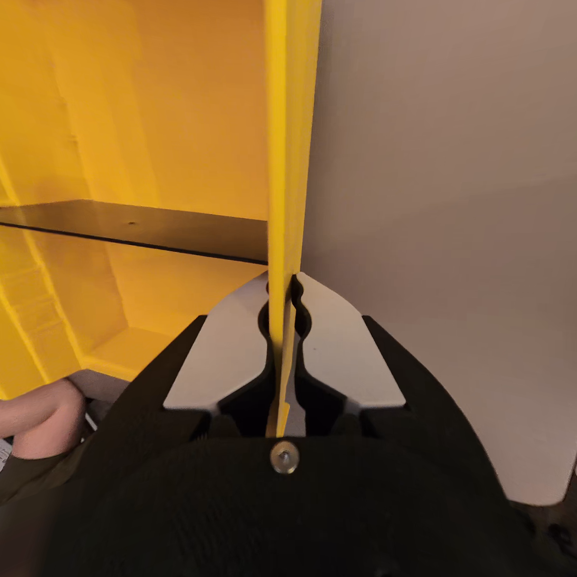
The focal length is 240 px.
If I drew a straight line from the spot at pixel (x=306, y=396) to the divider at (x=140, y=224), how long would it be? Use mm. Roughly is fine.
135 millimeters
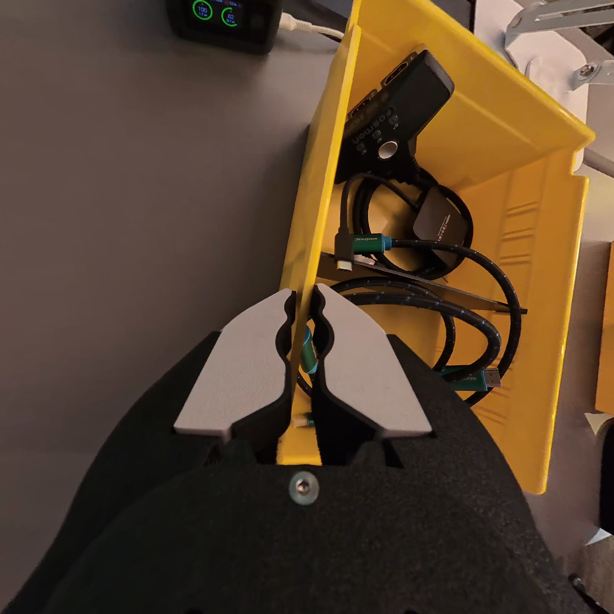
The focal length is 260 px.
If I drew a straight line from the grey table at (x=133, y=166) to the yellow bin at (x=329, y=172), how long would it be? Use mm. Roughly is fine.
147 millimeters
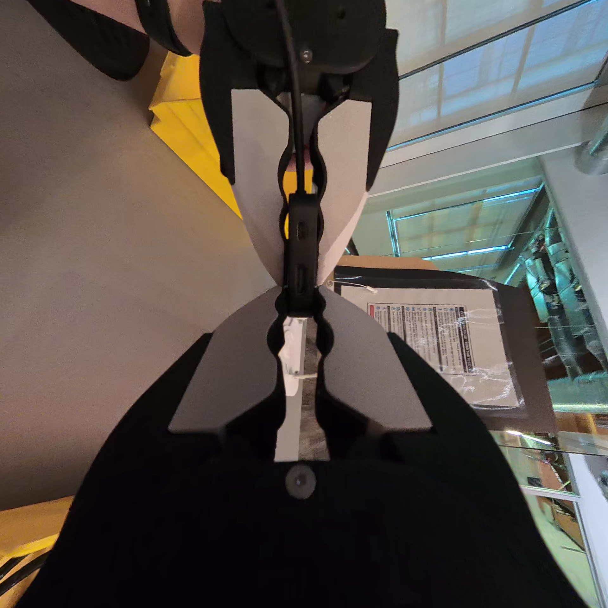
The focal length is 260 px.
If I drew a straight line from the spot at pixel (x=314, y=337) to the framed sign board at (x=444, y=345), how long would it be? Use mm. Roughly is fine.
1832 millimeters
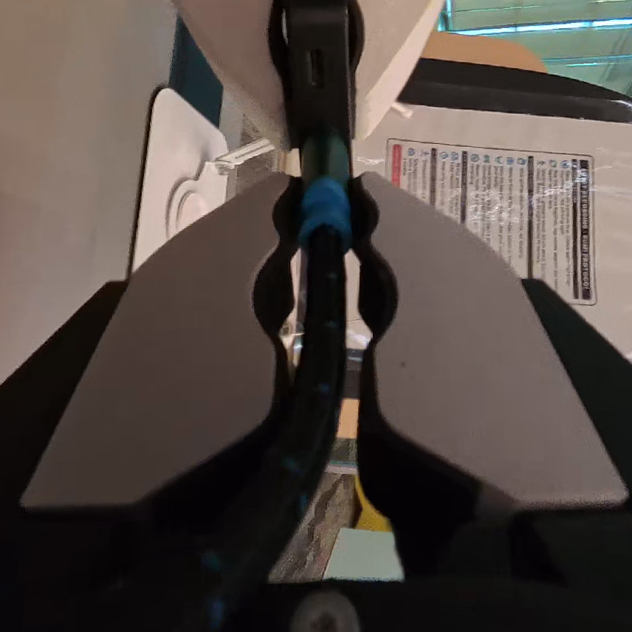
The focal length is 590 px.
If I drew a straight line from the spot at pixel (x=269, y=298) to the spot at pixel (x=143, y=390), how long would it be? Use mm. Roughly is fine.
27 millimeters
